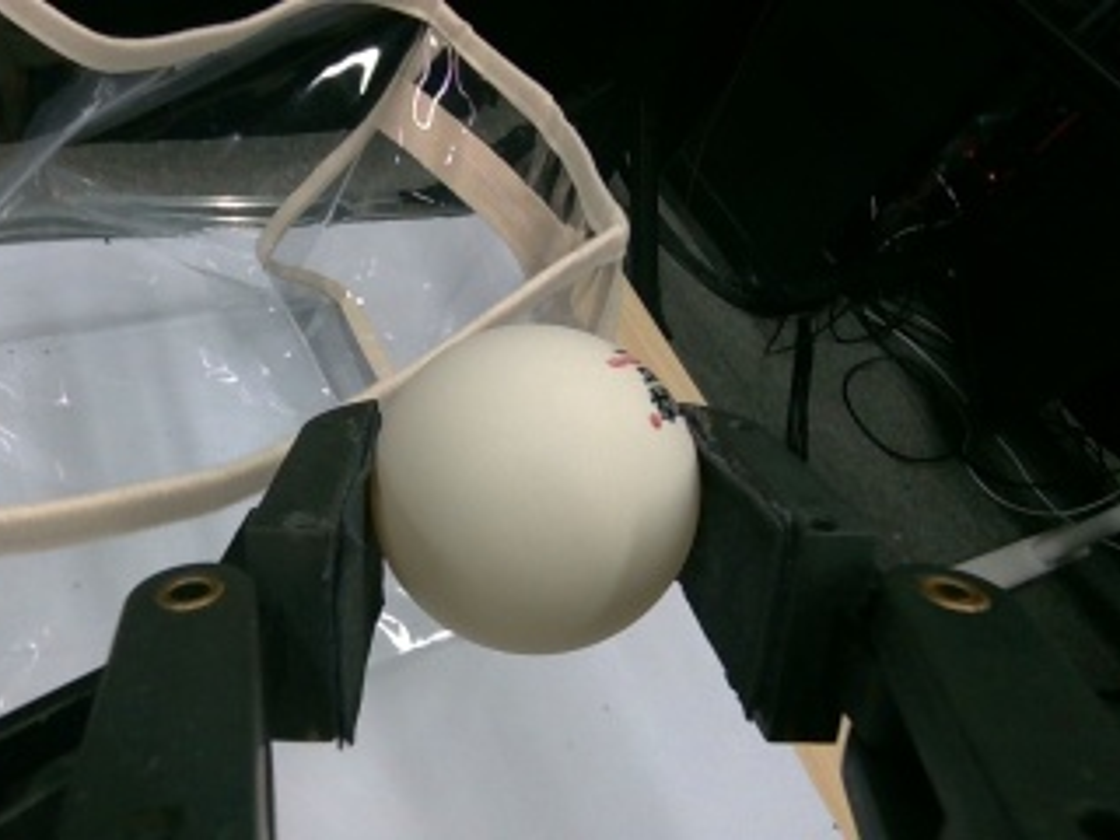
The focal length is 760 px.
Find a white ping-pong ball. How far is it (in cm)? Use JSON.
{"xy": [533, 467], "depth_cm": 8.0}
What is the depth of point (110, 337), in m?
0.384
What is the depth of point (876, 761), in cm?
6.8
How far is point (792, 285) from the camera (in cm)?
153.3
